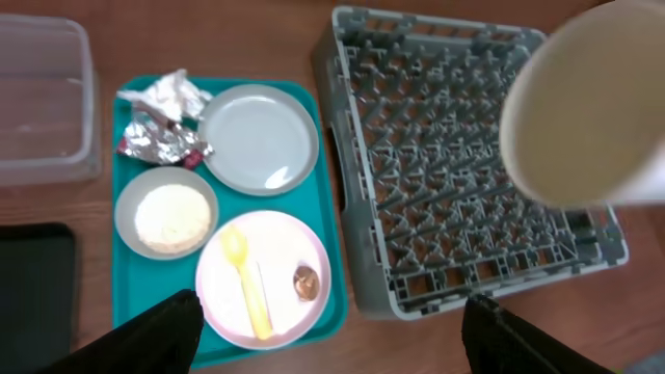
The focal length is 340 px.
Suppose I mirror this picture across its vertical axis. Would the red-and-silver foil wrapper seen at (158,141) then appear on the left or right?
right

Which way does the red-and-silver foil wrapper travel if it's shoved inward, toward the photo's middle, left or right?
right

